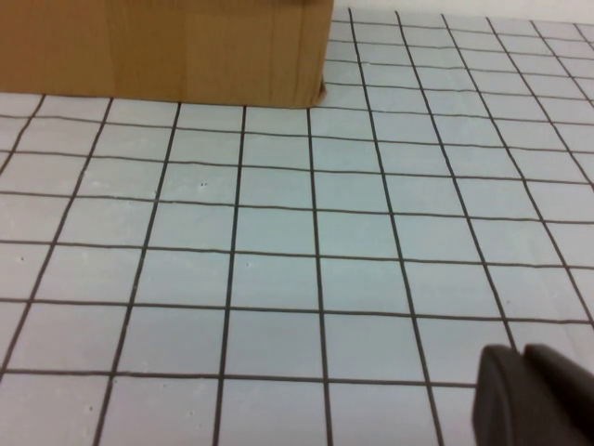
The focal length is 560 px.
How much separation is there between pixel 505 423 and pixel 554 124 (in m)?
0.41

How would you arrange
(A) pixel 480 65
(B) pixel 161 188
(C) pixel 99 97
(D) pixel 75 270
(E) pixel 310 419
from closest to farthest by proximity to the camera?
1. (E) pixel 310 419
2. (D) pixel 75 270
3. (B) pixel 161 188
4. (C) pixel 99 97
5. (A) pixel 480 65

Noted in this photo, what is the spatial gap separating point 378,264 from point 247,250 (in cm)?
7.6

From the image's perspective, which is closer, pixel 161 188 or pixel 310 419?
pixel 310 419

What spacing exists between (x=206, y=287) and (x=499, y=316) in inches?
6.24

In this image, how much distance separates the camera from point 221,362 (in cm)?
26.8

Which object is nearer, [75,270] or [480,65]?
[75,270]

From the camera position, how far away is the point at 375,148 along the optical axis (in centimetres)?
40.4

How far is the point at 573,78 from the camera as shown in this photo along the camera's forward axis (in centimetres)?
50.5

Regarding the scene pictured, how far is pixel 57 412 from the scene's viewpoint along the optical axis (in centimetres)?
24.4

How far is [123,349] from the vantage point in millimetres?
269

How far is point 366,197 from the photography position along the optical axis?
36.5 centimetres

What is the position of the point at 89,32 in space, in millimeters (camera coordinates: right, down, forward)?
(-136, -134, 376)

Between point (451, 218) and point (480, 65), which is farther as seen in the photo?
point (480, 65)

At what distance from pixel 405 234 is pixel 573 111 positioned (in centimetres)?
22.5

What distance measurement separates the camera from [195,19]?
37.2cm

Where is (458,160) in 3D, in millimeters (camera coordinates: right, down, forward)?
(117, -54, 404)

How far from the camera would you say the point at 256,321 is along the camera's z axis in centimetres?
28.7

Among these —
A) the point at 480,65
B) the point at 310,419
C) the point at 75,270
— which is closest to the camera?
the point at 310,419

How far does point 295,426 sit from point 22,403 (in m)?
0.12

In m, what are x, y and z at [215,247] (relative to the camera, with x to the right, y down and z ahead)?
(-0.045, 0.007, 0.321)

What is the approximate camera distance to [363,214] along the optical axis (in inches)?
13.91

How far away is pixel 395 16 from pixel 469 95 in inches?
5.75
